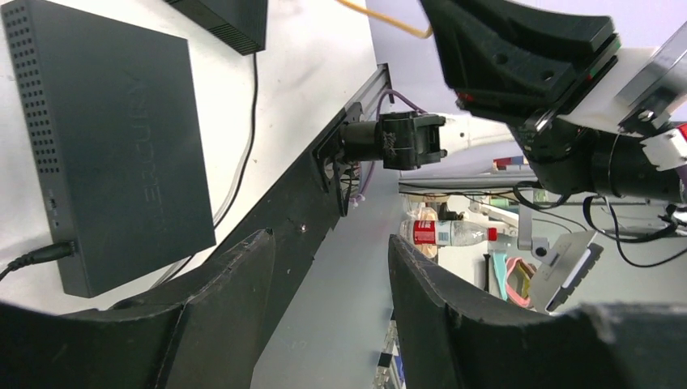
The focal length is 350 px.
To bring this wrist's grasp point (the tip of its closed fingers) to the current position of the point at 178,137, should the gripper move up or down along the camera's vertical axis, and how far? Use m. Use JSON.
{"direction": "up", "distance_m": 0.061}

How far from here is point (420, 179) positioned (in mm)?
882

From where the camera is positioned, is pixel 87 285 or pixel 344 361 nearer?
pixel 87 285

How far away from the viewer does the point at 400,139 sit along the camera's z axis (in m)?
0.485

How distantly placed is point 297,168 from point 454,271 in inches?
97.34

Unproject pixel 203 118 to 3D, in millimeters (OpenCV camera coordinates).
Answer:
(-120, -70, 303)

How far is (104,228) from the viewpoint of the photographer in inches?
7.93

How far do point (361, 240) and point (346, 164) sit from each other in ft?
0.527

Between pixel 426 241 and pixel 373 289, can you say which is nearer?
pixel 373 289

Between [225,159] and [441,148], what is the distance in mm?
305

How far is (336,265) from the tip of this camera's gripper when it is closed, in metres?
0.412

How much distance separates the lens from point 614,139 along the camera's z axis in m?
0.255

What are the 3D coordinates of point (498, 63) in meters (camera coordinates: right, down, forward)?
(0.108, -0.093, 0.240)

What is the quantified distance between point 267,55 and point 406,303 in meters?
0.356

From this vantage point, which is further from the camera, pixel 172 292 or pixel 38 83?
pixel 38 83

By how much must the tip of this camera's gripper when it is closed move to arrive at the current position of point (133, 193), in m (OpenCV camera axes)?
(-0.125, -0.020, 0.068)

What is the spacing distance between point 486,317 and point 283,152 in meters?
0.374

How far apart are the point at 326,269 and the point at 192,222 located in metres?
0.282

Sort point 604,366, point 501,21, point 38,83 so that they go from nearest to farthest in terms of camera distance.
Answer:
point 604,366, point 38,83, point 501,21

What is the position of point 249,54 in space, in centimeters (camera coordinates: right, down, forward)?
(-9.1, -14.2, 34.5)

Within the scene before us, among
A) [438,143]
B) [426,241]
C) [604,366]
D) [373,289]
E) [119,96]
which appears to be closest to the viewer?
[604,366]

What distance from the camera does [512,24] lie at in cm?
24.1

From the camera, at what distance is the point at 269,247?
0.144 meters

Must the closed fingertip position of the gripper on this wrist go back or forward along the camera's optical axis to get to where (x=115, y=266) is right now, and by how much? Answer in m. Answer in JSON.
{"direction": "forward", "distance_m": 0.058}

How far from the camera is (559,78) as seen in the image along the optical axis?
21.2 centimetres

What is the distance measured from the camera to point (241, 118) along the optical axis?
1.138 feet

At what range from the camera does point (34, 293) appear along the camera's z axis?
0.191m
